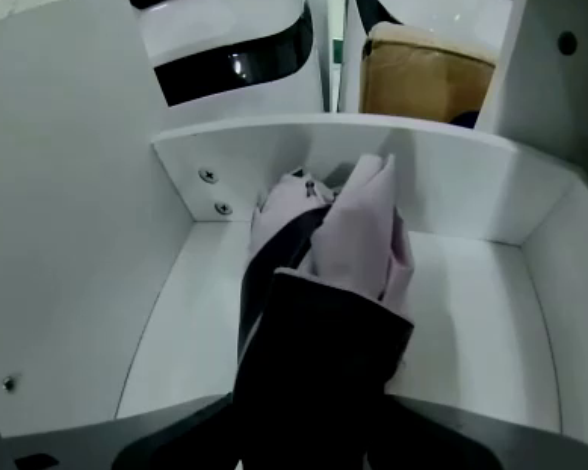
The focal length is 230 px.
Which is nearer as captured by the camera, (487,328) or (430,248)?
(487,328)

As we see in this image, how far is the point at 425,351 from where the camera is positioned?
0.351 ft

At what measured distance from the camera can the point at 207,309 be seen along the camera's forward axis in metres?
0.14

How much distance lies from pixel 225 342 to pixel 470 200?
18.4 centimetres

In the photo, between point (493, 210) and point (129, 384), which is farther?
point (493, 210)

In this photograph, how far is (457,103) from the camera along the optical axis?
20.7 centimetres

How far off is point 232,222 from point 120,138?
100 mm

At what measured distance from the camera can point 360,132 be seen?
120mm

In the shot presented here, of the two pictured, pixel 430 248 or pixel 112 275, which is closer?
pixel 112 275

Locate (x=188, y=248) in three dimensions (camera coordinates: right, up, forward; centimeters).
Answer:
(-8.6, -0.9, 17.6)

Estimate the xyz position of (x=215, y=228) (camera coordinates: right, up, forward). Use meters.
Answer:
(-0.065, 0.006, 0.184)

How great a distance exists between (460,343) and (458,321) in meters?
0.01

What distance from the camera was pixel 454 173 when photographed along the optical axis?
0.12 m

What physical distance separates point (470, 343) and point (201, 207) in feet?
0.70

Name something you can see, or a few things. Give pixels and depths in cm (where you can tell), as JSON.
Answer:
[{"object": "drawer", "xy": [490, 203], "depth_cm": 12.9}, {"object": "folded umbrella", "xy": [339, 235]}]

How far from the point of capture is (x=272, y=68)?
1.425 feet

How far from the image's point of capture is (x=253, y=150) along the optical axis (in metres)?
0.14

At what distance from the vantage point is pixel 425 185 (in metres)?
0.13
